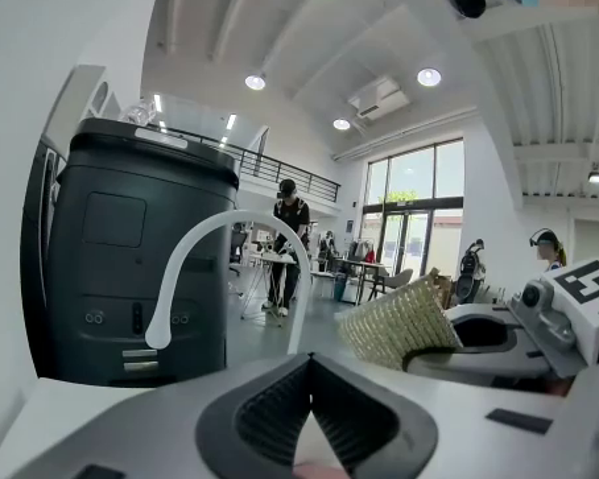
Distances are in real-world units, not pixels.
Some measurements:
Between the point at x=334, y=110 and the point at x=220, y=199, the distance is 231.0 in.
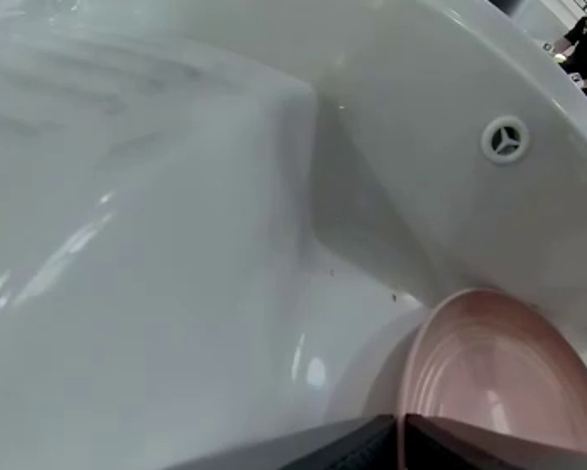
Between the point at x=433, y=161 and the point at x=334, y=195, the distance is 2.3 in.
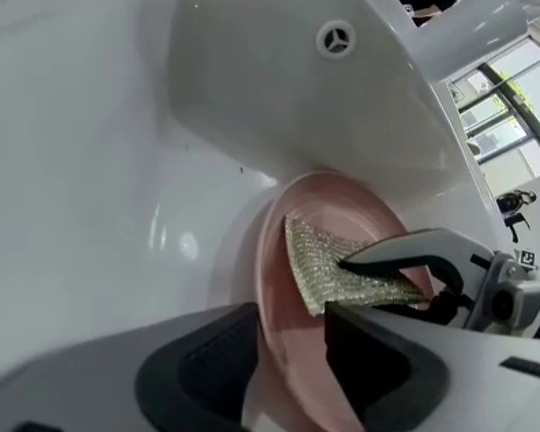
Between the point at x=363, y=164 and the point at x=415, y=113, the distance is 2.9 in.
